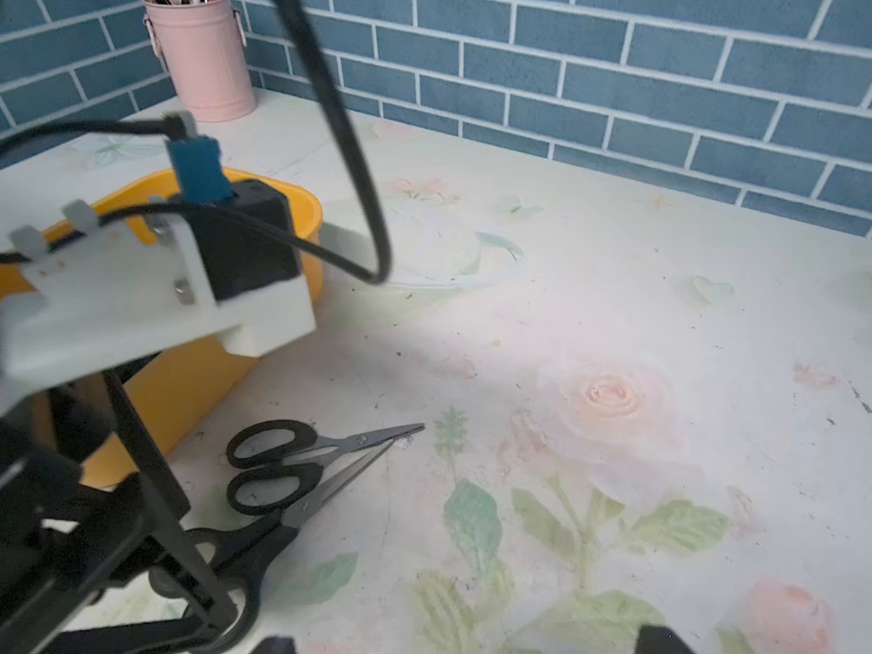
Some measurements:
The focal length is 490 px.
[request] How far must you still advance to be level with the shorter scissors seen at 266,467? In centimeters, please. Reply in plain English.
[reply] Looking down the gripper's axis, the fingertips are behind the shorter scissors seen at 266,467 by 16.9 centimeters.
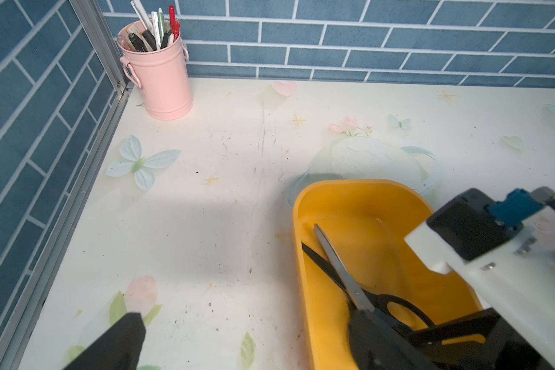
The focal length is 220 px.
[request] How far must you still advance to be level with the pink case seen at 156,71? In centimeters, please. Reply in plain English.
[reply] Looking down the gripper's axis, the fingertips are behind the pink case seen at 156,71 by 32.6 centimeters.
